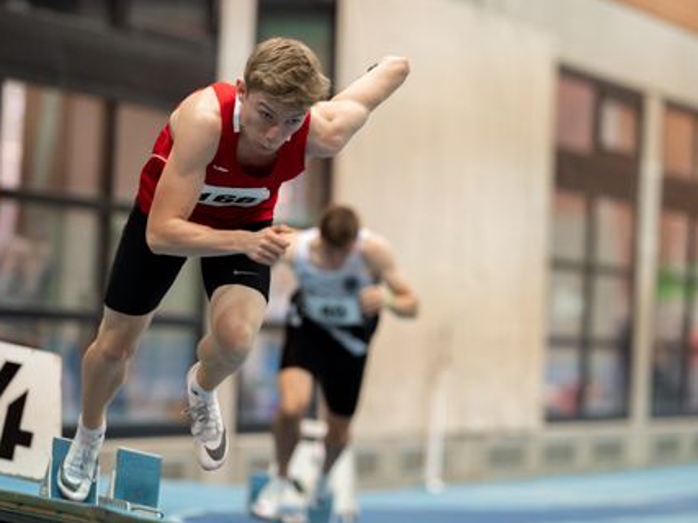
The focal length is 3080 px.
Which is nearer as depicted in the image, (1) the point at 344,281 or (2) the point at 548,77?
(1) the point at 344,281

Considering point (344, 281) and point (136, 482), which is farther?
point (344, 281)

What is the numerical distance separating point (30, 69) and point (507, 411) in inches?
448

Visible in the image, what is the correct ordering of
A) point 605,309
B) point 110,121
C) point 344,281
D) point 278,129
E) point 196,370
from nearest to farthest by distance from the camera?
point 278,129, point 196,370, point 344,281, point 110,121, point 605,309

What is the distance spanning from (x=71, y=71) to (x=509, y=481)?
10961 mm

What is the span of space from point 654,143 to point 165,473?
14369 mm

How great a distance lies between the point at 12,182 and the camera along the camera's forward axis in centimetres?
2031

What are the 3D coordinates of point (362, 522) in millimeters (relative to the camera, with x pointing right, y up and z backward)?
(92, -1827, -21552)

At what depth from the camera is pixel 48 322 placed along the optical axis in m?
21.0

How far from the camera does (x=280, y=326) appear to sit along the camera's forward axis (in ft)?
83.2

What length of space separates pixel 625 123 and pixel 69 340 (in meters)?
14.5

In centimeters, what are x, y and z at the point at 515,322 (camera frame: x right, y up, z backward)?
(168, -62, -3093)

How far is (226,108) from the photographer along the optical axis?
9.52 metres

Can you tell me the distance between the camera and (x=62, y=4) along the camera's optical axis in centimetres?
2104

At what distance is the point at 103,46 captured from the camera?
850 inches

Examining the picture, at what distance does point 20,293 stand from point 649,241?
1623 centimetres

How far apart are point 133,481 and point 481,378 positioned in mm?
19400

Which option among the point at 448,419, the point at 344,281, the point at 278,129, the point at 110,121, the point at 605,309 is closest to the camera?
the point at 278,129

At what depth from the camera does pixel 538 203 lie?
3127cm

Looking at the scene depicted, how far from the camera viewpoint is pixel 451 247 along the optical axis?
28.9 m

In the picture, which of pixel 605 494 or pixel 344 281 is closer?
pixel 344 281

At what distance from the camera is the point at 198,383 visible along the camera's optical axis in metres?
11.1

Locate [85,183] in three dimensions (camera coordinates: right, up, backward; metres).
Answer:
(-1.84, 0.54, -21.47)
